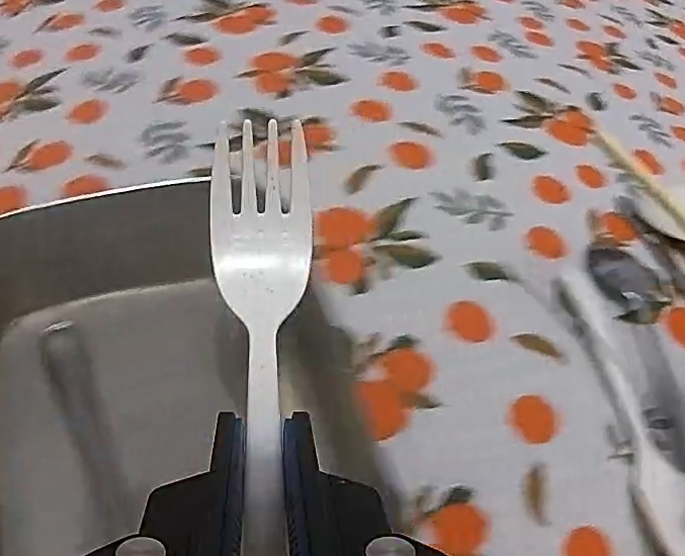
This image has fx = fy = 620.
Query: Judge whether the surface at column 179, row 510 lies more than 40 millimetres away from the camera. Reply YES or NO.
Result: YES
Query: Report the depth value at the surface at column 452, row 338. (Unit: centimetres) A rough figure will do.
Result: about 25 centimetres
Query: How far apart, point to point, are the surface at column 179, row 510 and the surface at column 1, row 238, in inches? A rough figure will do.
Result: about 6 inches
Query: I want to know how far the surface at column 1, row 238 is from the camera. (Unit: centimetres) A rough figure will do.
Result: about 19 centimetres
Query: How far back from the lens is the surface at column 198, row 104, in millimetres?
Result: about 324 millimetres
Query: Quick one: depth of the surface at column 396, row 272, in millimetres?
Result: about 267 millimetres
